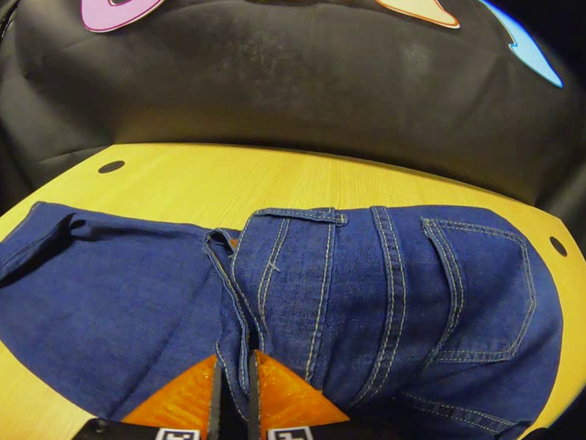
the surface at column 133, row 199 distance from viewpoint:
29.9 centimetres.
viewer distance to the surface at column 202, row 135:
48.3 centimetres.
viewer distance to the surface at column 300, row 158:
45.0 centimetres.
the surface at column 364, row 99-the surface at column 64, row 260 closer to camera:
The surface at column 64, row 260.
